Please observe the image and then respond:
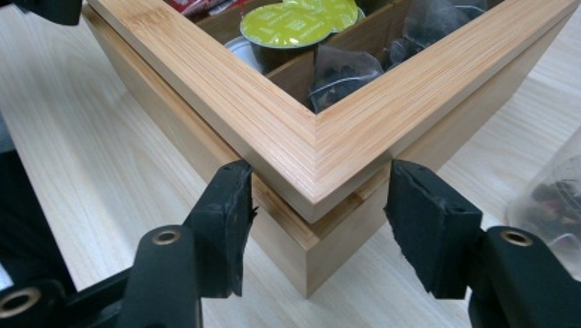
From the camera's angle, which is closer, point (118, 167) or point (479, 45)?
point (479, 45)

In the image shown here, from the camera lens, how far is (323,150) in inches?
3.51

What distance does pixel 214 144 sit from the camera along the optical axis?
4.65 inches

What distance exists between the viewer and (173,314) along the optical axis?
0.05 metres

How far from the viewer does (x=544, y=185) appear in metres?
0.15

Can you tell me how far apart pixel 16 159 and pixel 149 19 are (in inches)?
10.37

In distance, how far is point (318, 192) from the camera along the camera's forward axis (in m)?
0.08

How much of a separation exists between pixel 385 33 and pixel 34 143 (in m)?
0.27

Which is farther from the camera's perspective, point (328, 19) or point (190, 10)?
point (190, 10)

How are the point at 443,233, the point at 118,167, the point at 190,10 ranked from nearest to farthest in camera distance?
the point at 443,233 → the point at 190,10 → the point at 118,167

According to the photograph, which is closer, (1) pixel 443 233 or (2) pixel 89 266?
(1) pixel 443 233

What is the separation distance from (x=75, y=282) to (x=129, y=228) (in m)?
0.04

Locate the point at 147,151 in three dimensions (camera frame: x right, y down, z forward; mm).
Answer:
(-105, -9, 228)

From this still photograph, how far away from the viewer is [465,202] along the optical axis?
0.07m

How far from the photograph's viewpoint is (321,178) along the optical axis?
84mm

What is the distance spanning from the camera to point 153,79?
0.15 m

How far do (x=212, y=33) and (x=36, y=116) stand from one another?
0.580 ft

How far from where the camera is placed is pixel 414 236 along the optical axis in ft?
0.26

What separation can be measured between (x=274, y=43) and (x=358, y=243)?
0.382 ft

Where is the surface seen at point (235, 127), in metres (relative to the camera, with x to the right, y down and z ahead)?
(-0.017, -0.011, 0.094)

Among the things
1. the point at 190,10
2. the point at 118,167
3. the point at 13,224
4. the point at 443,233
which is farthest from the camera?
the point at 13,224

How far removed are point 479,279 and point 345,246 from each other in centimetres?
7.6

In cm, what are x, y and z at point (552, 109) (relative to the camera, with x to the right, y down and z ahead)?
(20.7, -4.3, 23.8)
